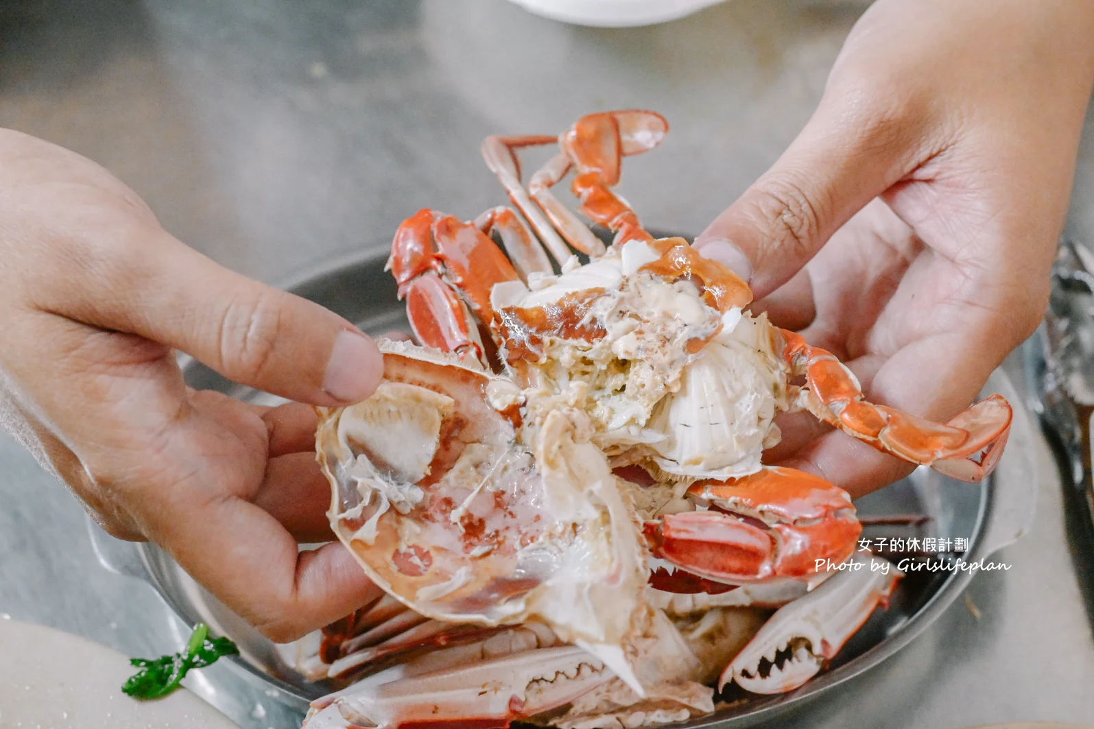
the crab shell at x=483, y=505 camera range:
8.7 in
